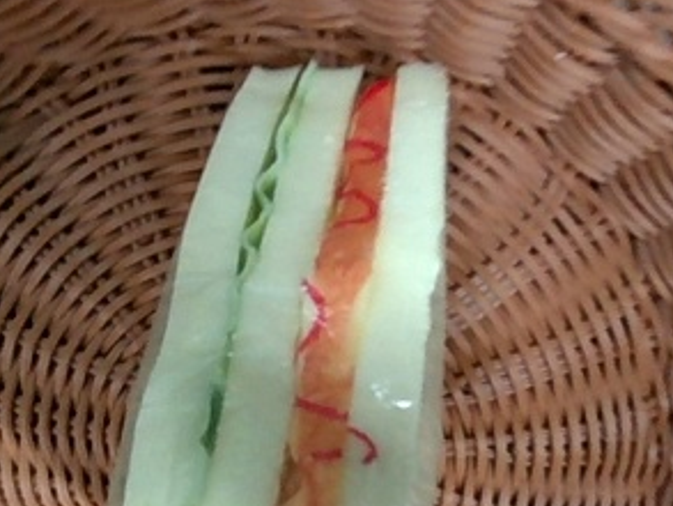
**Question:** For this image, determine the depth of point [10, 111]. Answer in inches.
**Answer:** Approximately 9 in.

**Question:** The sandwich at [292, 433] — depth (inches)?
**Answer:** That's 6 in.

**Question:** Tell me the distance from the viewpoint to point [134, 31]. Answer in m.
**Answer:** It's 0.21 m away.

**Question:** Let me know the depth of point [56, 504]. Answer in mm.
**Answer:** Its depth is about 246 mm.

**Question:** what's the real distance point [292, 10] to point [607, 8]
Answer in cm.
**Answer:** Around 7 cm, point to point.

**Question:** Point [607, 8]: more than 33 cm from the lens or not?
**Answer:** No

